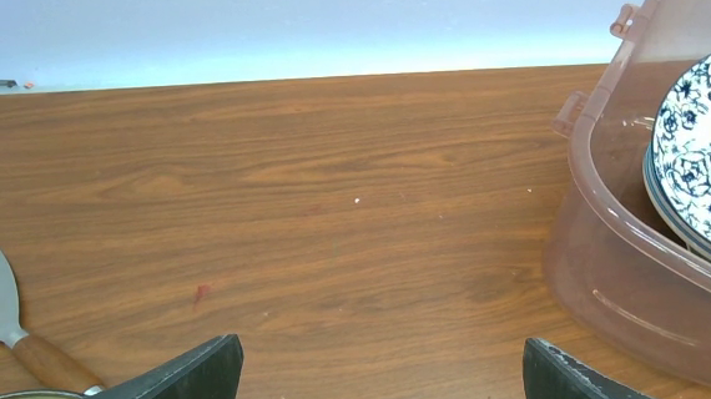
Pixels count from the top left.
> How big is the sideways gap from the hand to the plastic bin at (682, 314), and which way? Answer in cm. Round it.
right by 21
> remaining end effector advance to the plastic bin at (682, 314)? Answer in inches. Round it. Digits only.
5
